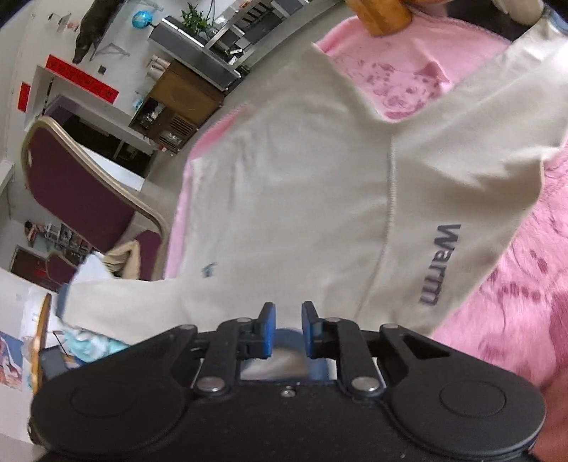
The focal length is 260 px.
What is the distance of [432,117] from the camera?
0.224 metres

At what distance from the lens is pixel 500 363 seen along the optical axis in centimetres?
12.0

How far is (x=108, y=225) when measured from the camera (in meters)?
0.626

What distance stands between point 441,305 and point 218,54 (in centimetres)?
237.6

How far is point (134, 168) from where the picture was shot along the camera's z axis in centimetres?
333.8

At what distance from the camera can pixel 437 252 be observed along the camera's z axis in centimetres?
18.1

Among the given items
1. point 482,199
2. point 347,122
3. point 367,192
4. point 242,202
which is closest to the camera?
point 482,199

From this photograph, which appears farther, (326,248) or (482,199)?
(326,248)

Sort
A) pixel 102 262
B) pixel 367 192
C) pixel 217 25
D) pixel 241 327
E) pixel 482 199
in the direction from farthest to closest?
pixel 217 25 > pixel 102 262 > pixel 367 192 > pixel 482 199 > pixel 241 327

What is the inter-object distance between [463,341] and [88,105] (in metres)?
3.686

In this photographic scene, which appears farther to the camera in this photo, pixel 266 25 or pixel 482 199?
pixel 266 25

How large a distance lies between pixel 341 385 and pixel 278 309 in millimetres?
218

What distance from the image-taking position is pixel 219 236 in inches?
16.01

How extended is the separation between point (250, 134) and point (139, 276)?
0.370 meters

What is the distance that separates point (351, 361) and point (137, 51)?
108.83 inches

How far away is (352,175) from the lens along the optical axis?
0.267 meters

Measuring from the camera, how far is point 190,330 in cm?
8.4

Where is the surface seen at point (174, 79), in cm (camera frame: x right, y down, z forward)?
(-94.6, -136.9, 171.3)

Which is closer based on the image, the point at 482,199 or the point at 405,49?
the point at 482,199

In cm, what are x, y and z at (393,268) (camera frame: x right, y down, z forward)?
(8.4, 1.8, 20.3)

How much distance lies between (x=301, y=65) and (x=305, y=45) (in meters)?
1.462

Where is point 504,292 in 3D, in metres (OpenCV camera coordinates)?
(0.150, 0.033, 0.138)

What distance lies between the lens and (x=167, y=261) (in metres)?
0.531
